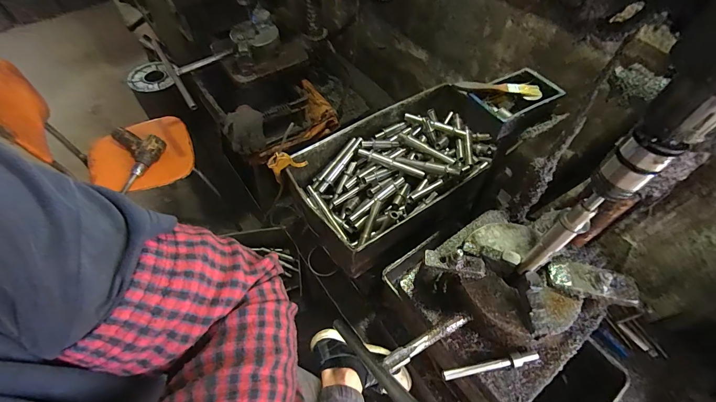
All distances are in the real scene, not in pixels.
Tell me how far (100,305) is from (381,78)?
2387mm

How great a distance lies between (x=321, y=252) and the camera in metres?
1.04

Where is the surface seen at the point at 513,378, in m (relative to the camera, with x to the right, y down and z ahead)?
(0.246, 0.280, 0.529)

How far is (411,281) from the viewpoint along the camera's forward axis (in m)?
0.61

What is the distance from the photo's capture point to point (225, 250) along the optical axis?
0.27 m

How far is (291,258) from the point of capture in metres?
1.47

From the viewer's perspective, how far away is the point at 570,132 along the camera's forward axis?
48.0cm

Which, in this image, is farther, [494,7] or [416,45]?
[416,45]

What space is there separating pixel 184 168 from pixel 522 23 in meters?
1.39

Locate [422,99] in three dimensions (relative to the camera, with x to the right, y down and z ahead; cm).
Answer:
(19.7, -31.1, 102.6)

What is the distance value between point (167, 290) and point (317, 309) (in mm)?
1086

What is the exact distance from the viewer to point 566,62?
44.69 inches

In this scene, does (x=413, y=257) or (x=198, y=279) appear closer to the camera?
(x=198, y=279)

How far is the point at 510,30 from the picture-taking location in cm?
129.2

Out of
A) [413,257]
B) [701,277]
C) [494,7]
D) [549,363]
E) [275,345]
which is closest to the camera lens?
[275,345]

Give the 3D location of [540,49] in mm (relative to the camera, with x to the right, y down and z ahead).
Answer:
(680, -567, 1249)

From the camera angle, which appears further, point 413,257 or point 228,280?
point 413,257

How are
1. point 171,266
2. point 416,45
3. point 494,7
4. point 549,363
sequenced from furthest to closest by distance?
point 416,45
point 494,7
point 549,363
point 171,266

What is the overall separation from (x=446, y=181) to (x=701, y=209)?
926 mm

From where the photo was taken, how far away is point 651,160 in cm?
30.3

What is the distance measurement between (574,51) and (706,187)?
57.4 centimetres

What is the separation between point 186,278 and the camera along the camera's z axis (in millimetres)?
219

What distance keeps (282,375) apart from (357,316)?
760mm
